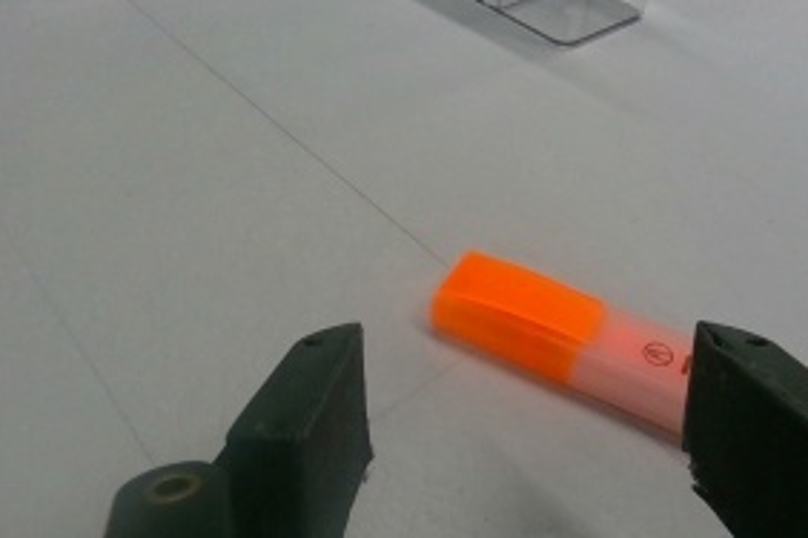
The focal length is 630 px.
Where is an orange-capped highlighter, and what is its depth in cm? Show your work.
Position in the image: (606, 353)
Edges: (551, 379), (586, 295)
Size in the image = √((586 - 551)² + (379 - 295)²) = 91 px
True size ≈ 2.3 cm
Distance = focal length · true size / size in the image = 630 · 2.3 / 91 = 15.9 cm
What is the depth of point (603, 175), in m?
0.217
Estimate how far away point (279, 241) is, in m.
0.188
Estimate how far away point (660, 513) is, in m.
0.141
